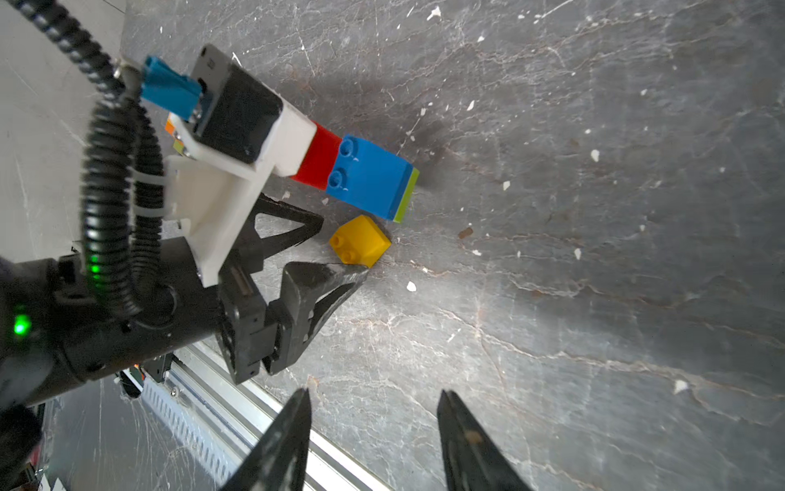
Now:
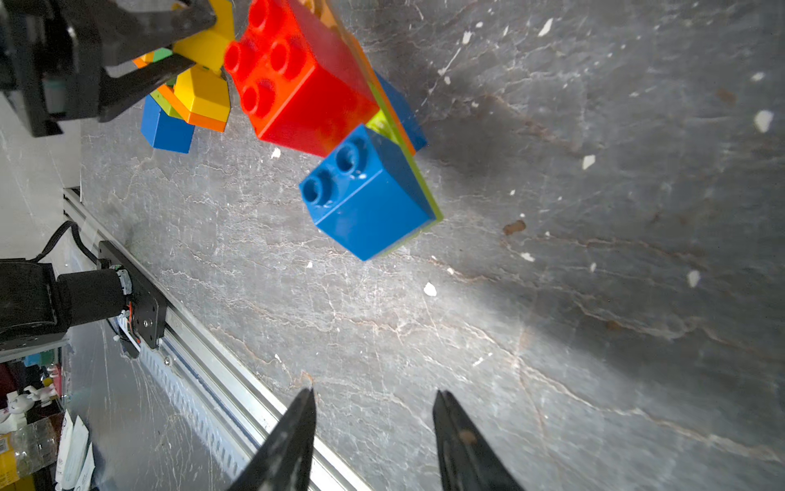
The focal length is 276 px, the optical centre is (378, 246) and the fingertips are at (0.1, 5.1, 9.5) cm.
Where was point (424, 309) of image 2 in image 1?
[407, 303]
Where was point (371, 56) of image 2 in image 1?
[359, 124]
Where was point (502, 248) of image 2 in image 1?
[459, 248]
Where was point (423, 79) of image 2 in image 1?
[396, 138]
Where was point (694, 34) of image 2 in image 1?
[552, 109]
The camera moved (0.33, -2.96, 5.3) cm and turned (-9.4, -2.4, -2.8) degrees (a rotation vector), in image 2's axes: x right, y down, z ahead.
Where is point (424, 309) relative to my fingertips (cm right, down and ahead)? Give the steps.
Same point in image 1: (407, 303)
Lens distortion: small
Without the rotation = (407, 303) rotated by (9.4, 2.4, 2.8) degrees = (416, 259)
Disparity in y = 259 - 309 = -50 px
Pixels from centre = 259 - 246 = 13 px
Depth = (focal length · move down - pixels from centre · move ahead) / disparity = (276 · (-2.96) - 13 · 5.3) / (-50) = (-816.96 - 68.9) / (-50) = -885.86 / (-50) = 17.7 cm
Right of the camera ≈ 3.0 cm
Down from the camera ≈ 3.8 cm
From the fingertips = (right, down, depth) - fingertips = (3.0, 3.8, 17.7) - (0.1, 5.1, 9.5) = (2.9, -1.3, 8.2) cm
Between the fingers? no
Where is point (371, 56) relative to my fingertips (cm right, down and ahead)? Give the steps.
Same point in image 1: (359, 124)
Lens distortion: small
Without the rotation = (359, 124) rotated by (9.4, 2.4, 2.8) degrees = (377, 65)
Disparity in y = 65 - 56 = 9 px, too small to triangulate
Depth by eye ≈ 17.7 cm
Right of the camera ≈ -0.4 cm
Down from the camera ≈ -11.4 cm
From the fingertips = (right, down, depth) - fingertips = (-0.4, -11.4, 17.7) - (0.1, 5.1, 9.5) = (-0.5, -16.5, 8.2) cm
Between the fingers? no
